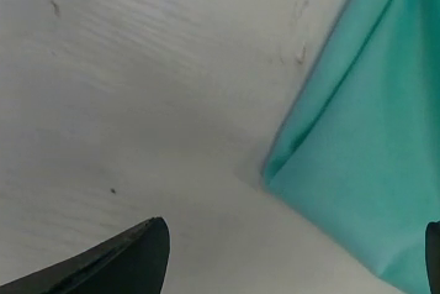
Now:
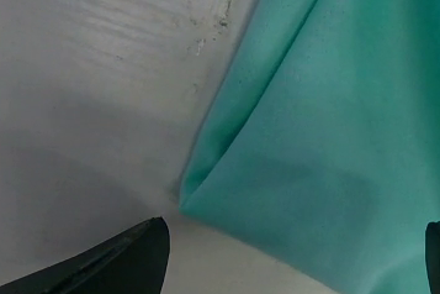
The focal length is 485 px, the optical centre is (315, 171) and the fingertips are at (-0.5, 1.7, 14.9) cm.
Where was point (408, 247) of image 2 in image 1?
[416, 233]
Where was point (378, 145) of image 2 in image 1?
[399, 154]
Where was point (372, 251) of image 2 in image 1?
[390, 233]
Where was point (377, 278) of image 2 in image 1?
[392, 256]
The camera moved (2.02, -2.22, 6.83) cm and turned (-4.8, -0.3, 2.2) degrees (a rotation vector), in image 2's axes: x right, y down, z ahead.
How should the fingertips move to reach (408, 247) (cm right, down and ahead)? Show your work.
Match in image 1: (416, 233)
Lens distortion: small
Corrected for the turn = (416, 233) rotated by (4.8, 0.3, -2.2) degrees = (419, 188)
Shift in y = 188 - 247 = -59 px
Pixels from centre = 188 - 171 = 17 px
Depth = (focal length * move down - pixels from centre * move ahead) / shift = (485 * (-2.22) - 17 * 6.83) / (-59) = (-1076.7 - 116.11) / (-59) = -1192.81 / (-59) = 20.2 cm
Right of the camera = (x - centre x) * depth / focal length = (408 - 315) * 20.2 / 485 = 3.9 cm
Down from the camera = (y - centre y) * depth / focal length = (247 - 171) * 20.2 / 485 = 3.2 cm
Offset = (right, down, depth) - fingertips = (3.9, 3.2, 20.2) - (-0.5, 1.7, 14.9) = (4.4, 1.5, 5.3) cm
Between the fingers? no
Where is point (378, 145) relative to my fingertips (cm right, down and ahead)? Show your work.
Match in image 1: (399, 154)
Lens distortion: small
Corrected for the turn = (399, 154) rotated by (4.8, 0.3, -2.2) degrees = (401, 110)
Shift in y = 110 - 145 = -35 px
Pixels from centre = 110 - 171 = -61 px
Depth = (focal length * move down - pixels from centre * move ahead) / shift = (485 * (-2.22) - (-61) * 6.83) / (-35) = (-1076.7 - (-416.63)) / (-35) = -660.07 / (-35) = 18.9 cm
Right of the camera = (x - centre x) * depth / focal length = (378 - 315) * 18.9 / 485 = 2.5 cm
Down from the camera = (y - centre y) * depth / focal length = (145 - 171) * 18.9 / 485 = -1.0 cm
Offset = (right, down, depth) - fingertips = (2.5, -1.0, 18.9) - (-0.5, 1.7, 14.9) = (3.0, -2.7, 4.0) cm
Between the fingers? no
